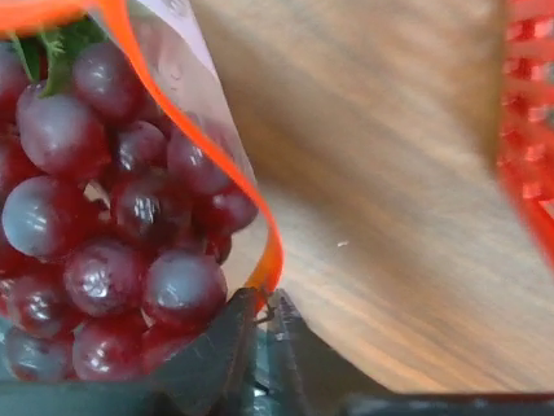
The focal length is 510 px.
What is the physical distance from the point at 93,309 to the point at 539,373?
0.871 feet

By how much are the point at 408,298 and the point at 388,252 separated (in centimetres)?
3.0

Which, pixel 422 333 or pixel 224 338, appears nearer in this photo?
pixel 224 338

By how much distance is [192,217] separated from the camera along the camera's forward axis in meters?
0.143

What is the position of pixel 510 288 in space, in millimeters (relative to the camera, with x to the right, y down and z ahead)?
(128, 44, 279)

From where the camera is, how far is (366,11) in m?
0.253

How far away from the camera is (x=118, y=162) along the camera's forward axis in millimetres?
142

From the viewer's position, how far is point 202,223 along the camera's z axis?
146 mm

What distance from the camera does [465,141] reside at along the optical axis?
0.263m

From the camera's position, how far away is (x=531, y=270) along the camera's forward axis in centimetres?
27.5

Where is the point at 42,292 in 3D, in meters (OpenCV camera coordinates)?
(-0.063, 0.022, 0.133)

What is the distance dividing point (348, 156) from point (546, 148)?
104mm

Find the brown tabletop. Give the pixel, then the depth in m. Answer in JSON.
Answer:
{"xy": [396, 113], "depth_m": 0.263}

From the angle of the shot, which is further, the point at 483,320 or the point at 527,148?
the point at 483,320

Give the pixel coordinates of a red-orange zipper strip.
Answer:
[215, 145]

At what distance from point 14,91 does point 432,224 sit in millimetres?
210

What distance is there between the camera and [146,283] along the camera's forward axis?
0.126 m

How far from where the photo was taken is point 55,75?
138 mm

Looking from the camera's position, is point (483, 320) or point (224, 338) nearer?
point (224, 338)
